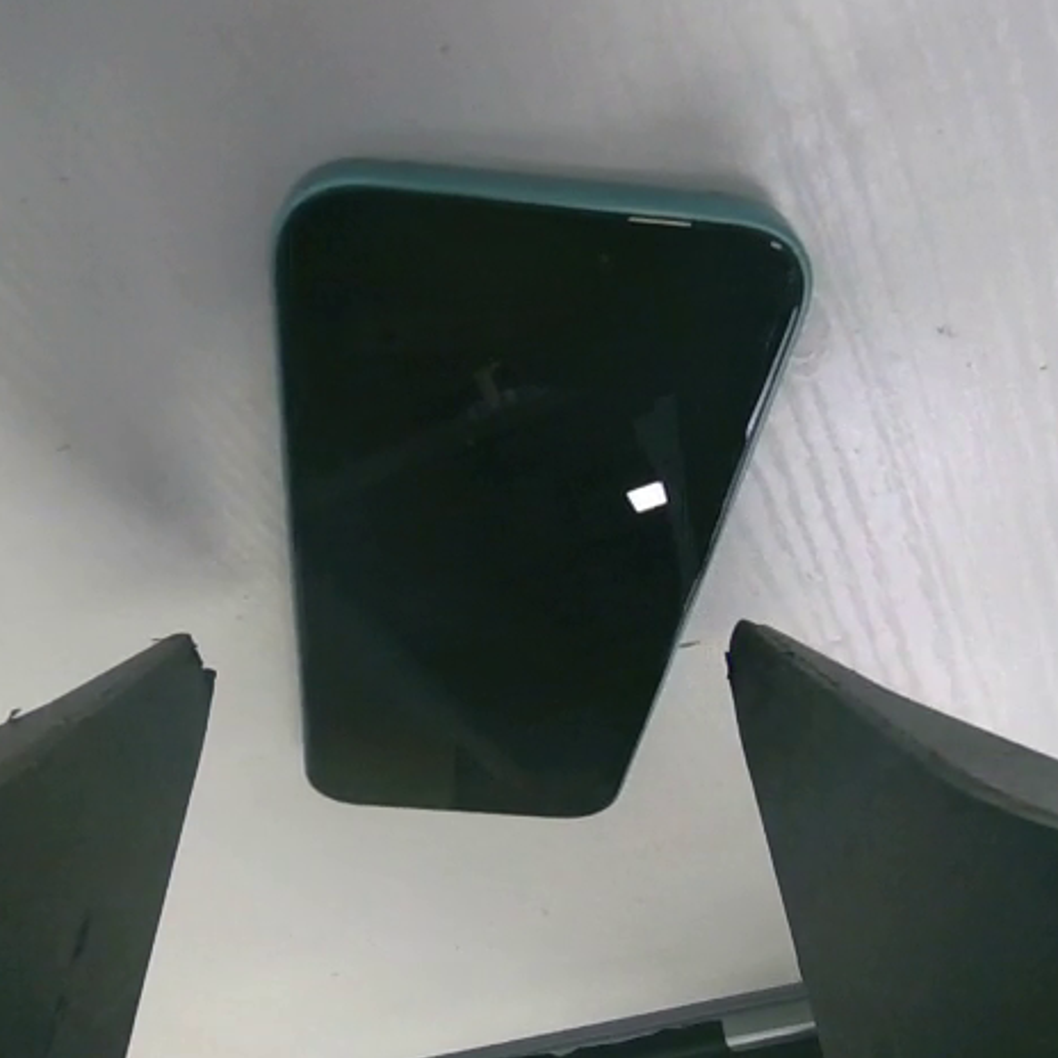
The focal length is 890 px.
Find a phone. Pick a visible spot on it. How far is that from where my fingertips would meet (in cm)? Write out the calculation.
Where the fingertips would meet: at (466, 641), depth ≈ 14.9 cm
Phone: at (530, 365), depth ≈ 12.7 cm
Forward = object depth - fingertip depth = 12.7 - 14.9 = -2.2 cm
Right of the fingertips ≈ 0.9 cm
Down from the fingertips ≈ -4.2 cm
Total distance = sqrt(forward^2 + right^2 + down^2) = sqrt((-2.2)^2 + 0.9^2 + (-4.2)^2) = 4.8 cm
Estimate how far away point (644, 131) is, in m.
0.11
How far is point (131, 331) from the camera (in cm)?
13.1
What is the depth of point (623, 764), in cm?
19.4
